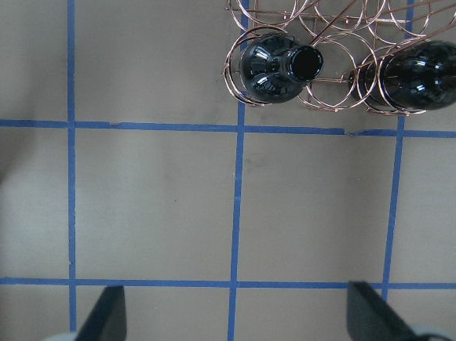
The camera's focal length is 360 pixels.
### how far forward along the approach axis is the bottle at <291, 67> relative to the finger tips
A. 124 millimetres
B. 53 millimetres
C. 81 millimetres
A. 124 millimetres

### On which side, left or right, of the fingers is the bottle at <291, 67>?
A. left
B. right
B. right

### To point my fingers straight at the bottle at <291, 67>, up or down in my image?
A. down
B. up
B. up

